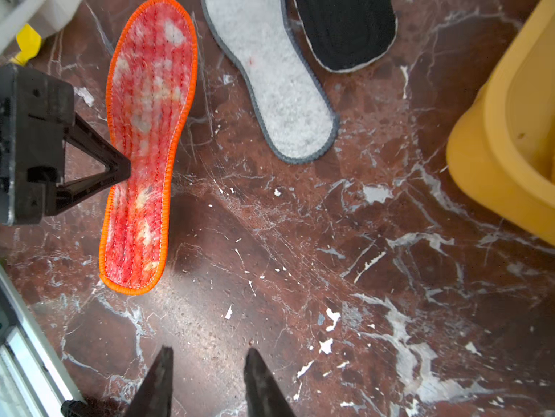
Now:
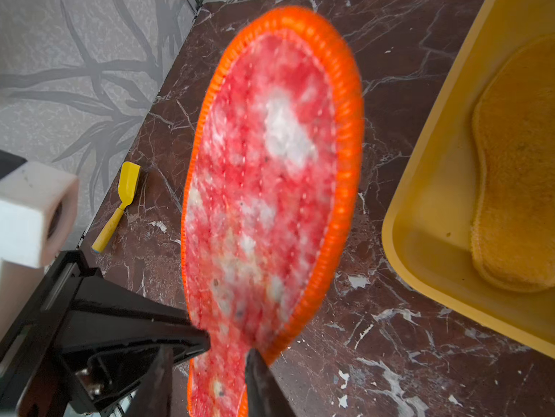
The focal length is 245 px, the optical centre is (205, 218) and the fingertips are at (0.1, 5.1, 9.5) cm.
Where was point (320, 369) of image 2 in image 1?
[302, 307]
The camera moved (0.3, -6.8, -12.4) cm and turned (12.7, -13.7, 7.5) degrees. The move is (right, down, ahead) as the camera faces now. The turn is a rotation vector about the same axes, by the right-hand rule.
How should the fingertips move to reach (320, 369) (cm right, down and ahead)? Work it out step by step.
In image 1: (302, 307)
Lens distortion: small
Without the rotation = (302, 307) rotated by (-12.7, 13.7, -7.5) degrees = (416, 373)
Disparity in x = 416 − 320 = 96 px
Pixels from centre = 416 − 205 = 211 px
Depth = (focal length × move right − pixels from centre × move ahead) / disparity = (245 × 0.3 − 211 × (-12.4)) / 96 = (73.5 − (-2616.4)) / 96 = 2689.9 / 96 = 28.0 cm
Right of the camera ≈ 13.2 cm
Down from the camera ≈ 16.2 cm
From the fingertips = (right, down, depth) − fingertips = (13.2, 16.2, 28.0) − (0.1, 5.1, 9.5) = (13.1, 11.1, 18.5) cm
Between the fingers? no
